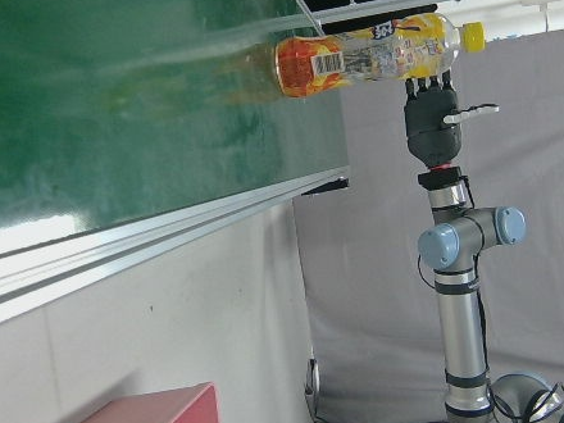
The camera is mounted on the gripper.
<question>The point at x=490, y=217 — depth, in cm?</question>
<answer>approximately 113.0 cm</answer>
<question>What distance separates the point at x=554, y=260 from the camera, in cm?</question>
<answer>approximately 151.5 cm</answer>
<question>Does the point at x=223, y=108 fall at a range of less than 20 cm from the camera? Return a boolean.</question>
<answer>false</answer>
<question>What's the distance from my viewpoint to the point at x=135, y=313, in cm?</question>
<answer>approximately 68.4 cm</answer>
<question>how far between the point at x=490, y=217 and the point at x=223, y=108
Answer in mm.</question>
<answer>approximately 851 mm</answer>
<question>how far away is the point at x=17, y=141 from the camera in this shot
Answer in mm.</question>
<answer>approximately 180 mm</answer>
